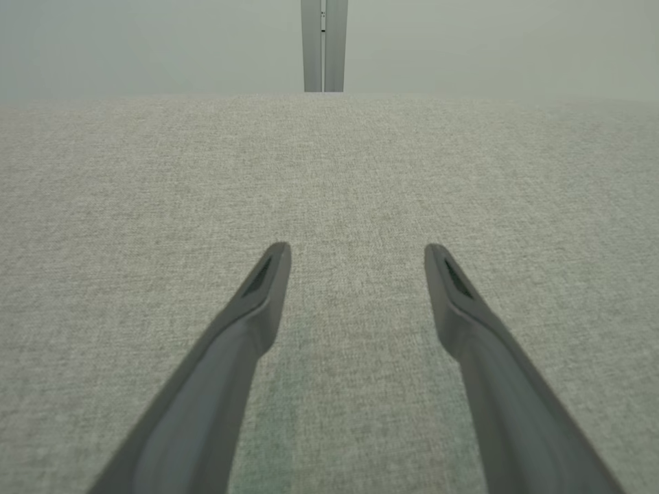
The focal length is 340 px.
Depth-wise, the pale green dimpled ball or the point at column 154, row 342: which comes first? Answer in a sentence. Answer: I can't tell, because I don't see any pale green dimpled ball.
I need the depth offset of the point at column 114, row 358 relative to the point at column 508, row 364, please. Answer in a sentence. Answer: The point at column 114, row 358 sits 0.052 metres further back.
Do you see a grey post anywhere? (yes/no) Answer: yes
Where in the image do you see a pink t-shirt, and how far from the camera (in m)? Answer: This photo doesn't show any pink t-shirt.
